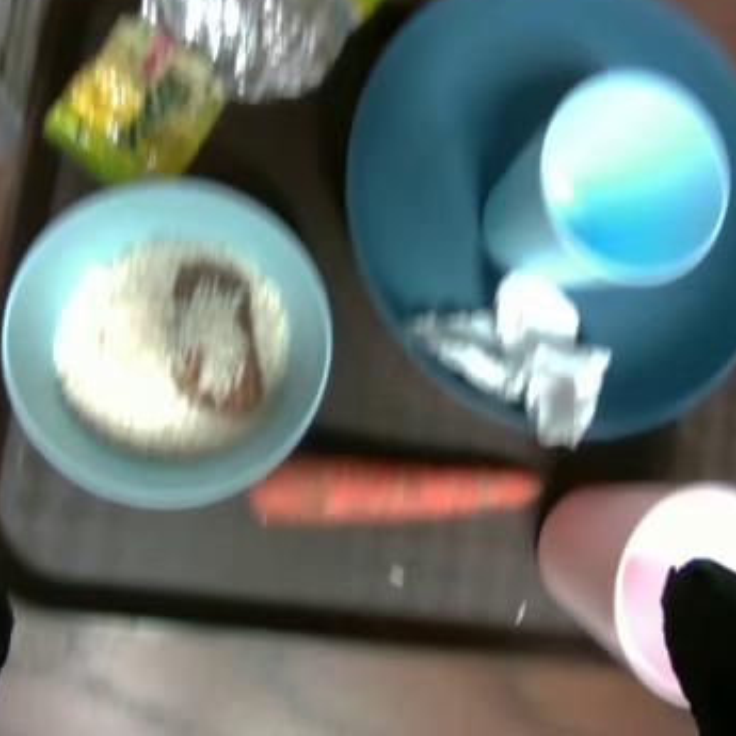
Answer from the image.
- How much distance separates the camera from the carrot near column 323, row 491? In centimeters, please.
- I'd say 28.3 cm.
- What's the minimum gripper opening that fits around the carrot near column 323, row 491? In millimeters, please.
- Looks like 26 mm.
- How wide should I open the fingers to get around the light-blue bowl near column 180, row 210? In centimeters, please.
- It's about 12.1 cm across.
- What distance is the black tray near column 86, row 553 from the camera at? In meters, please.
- Somewhere near 0.293 m.
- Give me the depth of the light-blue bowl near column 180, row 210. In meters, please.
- Roughly 0.277 m.
